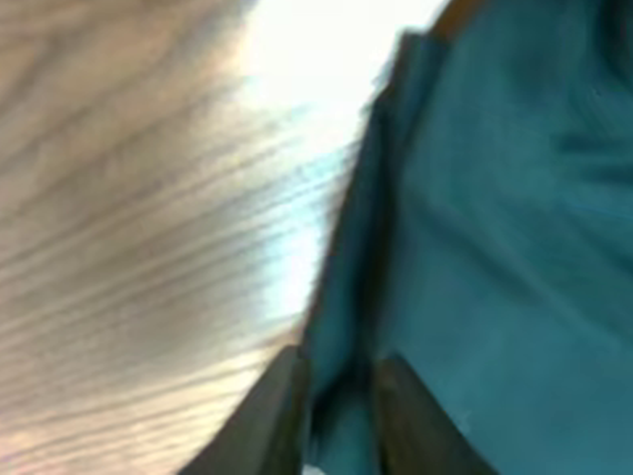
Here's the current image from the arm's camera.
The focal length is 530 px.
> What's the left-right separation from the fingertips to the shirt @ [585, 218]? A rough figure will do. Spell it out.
right three inches
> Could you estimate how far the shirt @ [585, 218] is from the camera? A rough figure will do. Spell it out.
seven inches
